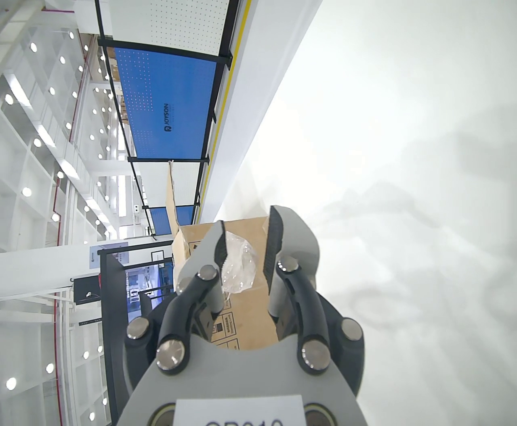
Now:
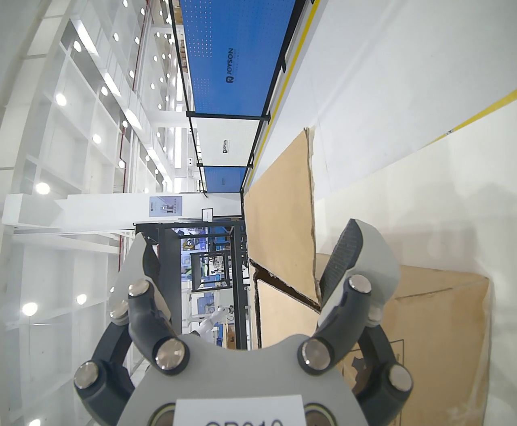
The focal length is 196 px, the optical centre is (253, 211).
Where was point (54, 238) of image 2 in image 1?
out of view
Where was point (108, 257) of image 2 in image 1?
[40, 328]
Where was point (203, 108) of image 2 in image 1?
[145, 154]
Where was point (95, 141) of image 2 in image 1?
[25, 194]
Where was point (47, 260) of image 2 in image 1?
out of view
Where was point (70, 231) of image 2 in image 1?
out of view
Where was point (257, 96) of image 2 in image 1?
[196, 141]
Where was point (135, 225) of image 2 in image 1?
[72, 281]
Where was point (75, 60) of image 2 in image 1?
[5, 112]
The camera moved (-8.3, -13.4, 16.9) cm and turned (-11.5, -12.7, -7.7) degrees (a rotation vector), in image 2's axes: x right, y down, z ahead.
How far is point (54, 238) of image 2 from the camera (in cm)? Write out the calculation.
In image 1: out of view, so can't triangulate
Depth ≈ 313.1 cm
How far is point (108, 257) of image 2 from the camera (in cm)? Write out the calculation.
In image 1: (40, 328)
Lens distortion: too large to triangulate
Depth ≈ 437.0 cm
